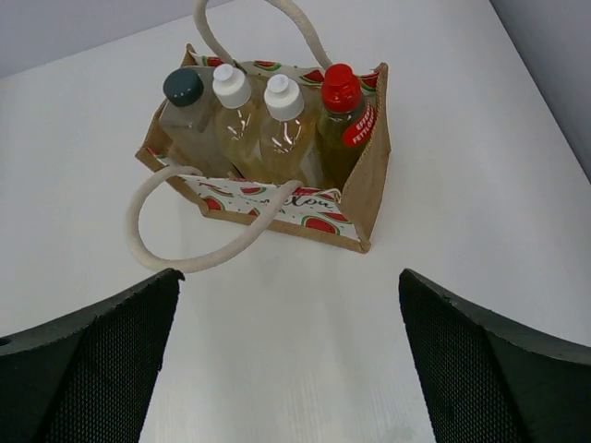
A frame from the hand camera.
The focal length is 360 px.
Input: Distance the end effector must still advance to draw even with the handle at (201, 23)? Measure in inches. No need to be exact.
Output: 9 in
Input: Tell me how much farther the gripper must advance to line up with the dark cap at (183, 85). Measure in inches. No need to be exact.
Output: 9 in
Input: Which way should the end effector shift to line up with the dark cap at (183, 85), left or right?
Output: left
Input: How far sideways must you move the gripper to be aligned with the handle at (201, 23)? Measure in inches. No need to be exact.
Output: left 3 in
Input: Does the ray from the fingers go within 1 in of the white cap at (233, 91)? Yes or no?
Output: no
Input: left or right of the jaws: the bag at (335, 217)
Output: right
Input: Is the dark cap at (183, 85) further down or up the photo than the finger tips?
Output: up
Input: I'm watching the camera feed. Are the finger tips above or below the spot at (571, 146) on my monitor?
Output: below
